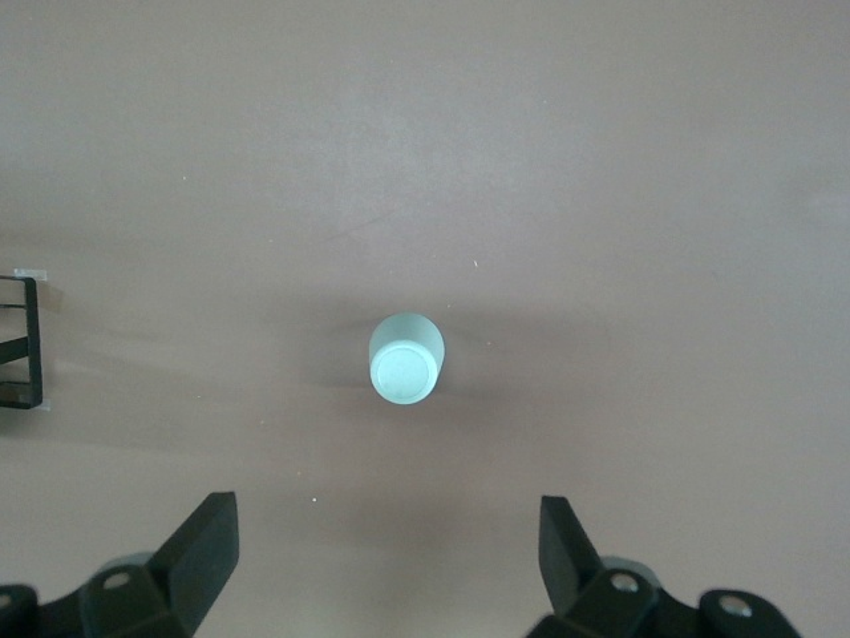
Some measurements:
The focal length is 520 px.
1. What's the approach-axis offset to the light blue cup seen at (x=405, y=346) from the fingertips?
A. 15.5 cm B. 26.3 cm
B
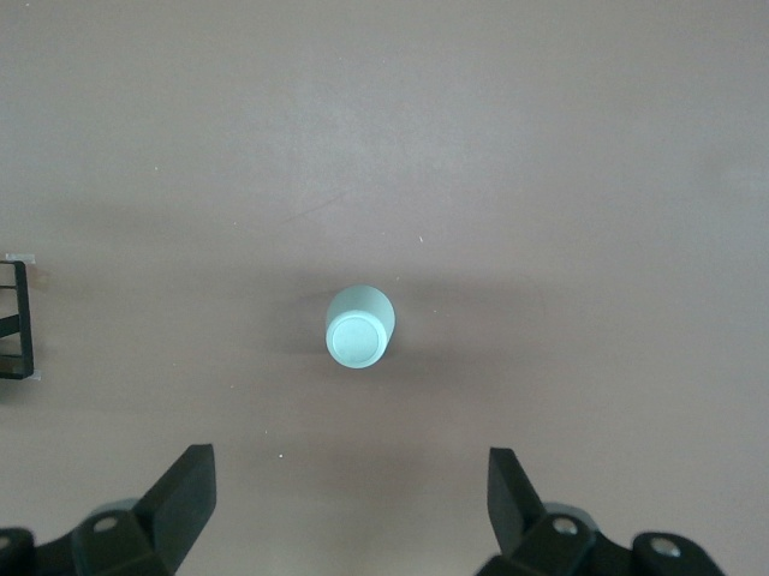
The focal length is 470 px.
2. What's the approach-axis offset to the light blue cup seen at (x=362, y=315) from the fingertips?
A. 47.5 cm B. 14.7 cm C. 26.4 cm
C
